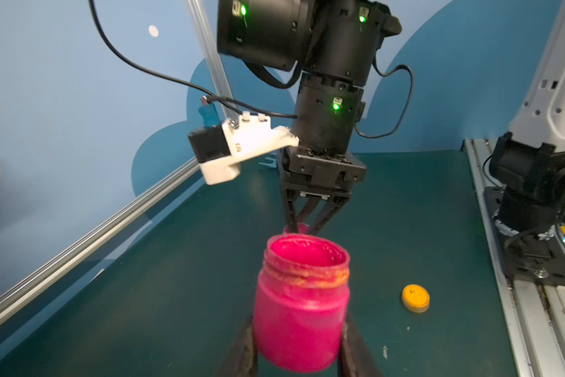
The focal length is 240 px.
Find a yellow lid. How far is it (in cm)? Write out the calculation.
Location: (414, 295)
Edge pixels: (402, 298), (429, 298)
Size in pixels = 429 - 402 = 27 px
True size ≈ 3.5 cm
Depth = focal length · true size / size in pixels = 240 · 3.5 / 27 = 31.1 cm
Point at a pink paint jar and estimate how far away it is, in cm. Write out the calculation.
Location: (303, 290)
Edge pixels: (255, 297), (346, 309)
Size in pixels = √((346 - 255)² + (309 - 297)²) = 92 px
True size ≈ 2.9 cm
Depth = focal length · true size / size in pixels = 240 · 2.9 / 92 = 7.6 cm
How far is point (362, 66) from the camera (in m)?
0.18
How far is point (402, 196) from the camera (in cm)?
49.4
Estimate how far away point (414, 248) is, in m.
0.39
